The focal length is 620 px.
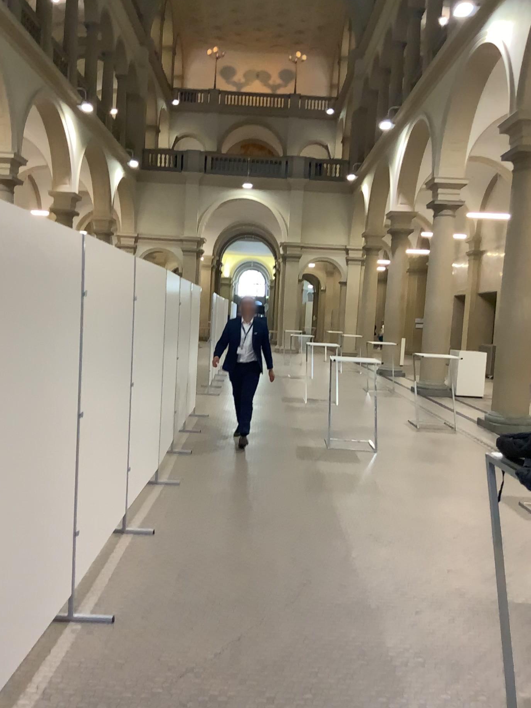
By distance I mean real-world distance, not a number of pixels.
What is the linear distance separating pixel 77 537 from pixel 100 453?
0.48 meters

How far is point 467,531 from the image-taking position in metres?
4.66

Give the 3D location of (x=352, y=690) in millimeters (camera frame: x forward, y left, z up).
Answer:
(2641, -371, -1439)

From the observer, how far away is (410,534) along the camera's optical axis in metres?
4.53

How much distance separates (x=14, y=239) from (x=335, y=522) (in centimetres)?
333

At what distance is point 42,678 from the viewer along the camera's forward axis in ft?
8.48

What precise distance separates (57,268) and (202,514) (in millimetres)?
2701

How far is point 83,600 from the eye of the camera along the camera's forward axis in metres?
3.27

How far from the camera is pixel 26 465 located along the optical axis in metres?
2.41

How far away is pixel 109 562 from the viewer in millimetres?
3782

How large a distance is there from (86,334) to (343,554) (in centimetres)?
225

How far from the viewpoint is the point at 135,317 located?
172 inches

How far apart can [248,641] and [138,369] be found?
217 centimetres

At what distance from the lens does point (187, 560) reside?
3908mm

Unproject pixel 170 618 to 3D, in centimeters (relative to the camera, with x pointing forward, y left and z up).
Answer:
(317, 49, -136)

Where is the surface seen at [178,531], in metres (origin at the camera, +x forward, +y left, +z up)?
(4.40, 0.62, -1.27)

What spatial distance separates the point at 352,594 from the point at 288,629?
563 millimetres

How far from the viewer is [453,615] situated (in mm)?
3347
